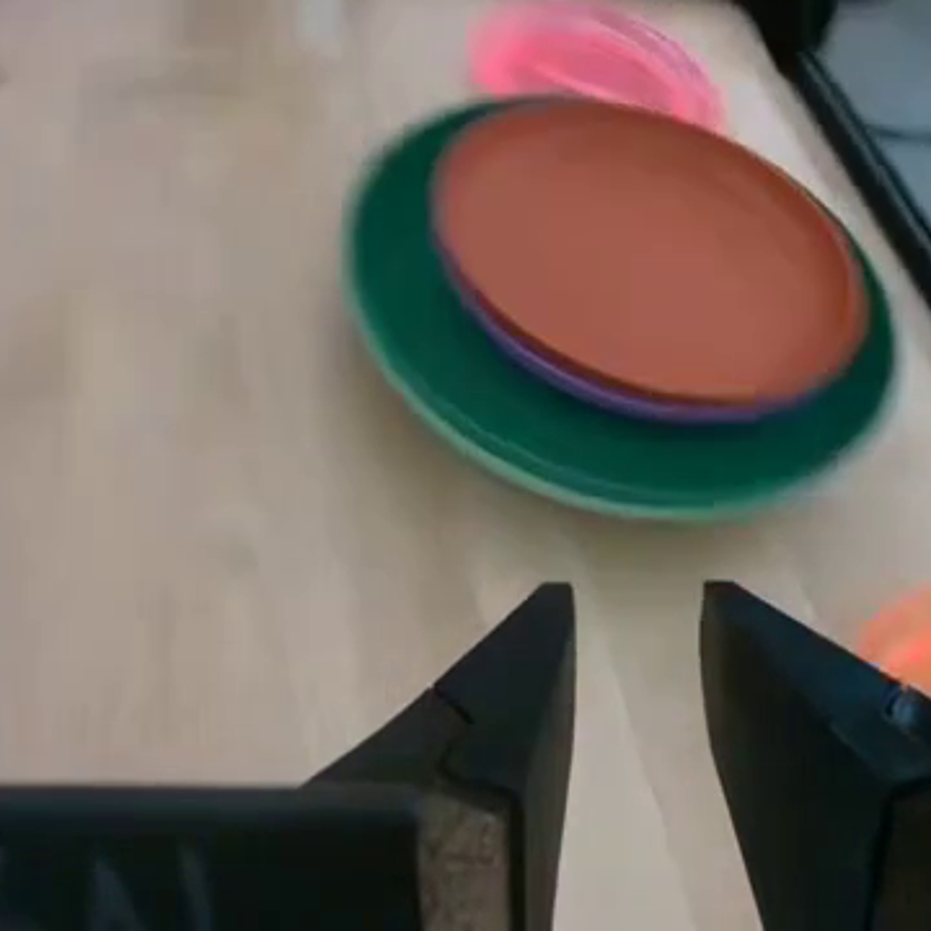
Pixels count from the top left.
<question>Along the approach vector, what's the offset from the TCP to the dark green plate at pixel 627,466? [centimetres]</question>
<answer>19.6</answer>
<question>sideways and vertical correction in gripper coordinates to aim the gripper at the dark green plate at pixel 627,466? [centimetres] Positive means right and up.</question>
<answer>[1.7, -5.3]</answer>
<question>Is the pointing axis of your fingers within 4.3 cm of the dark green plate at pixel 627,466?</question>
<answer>no</answer>
